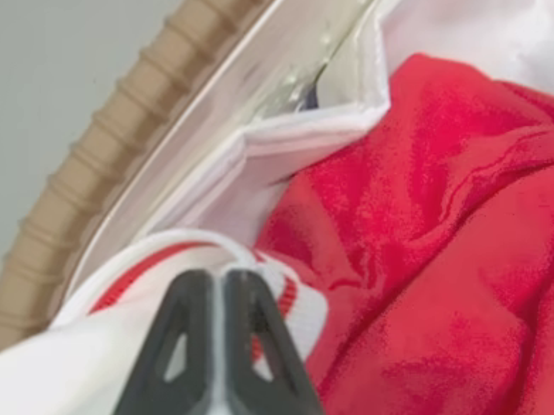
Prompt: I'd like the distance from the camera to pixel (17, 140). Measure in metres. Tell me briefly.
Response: It's about 0.276 meters away.

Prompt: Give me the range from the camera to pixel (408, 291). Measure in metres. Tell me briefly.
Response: Somewhere near 0.141 meters.

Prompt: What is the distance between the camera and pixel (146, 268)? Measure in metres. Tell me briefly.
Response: The camera is 0.123 meters from pixel (146, 268).

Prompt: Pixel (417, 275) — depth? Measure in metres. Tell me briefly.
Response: Pixel (417, 275) sits about 0.155 meters away.

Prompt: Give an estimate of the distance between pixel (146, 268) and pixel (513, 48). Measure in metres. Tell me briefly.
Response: They're about 0.154 meters apart.

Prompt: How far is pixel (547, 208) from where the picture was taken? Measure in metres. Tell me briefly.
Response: Approximately 0.170 meters.

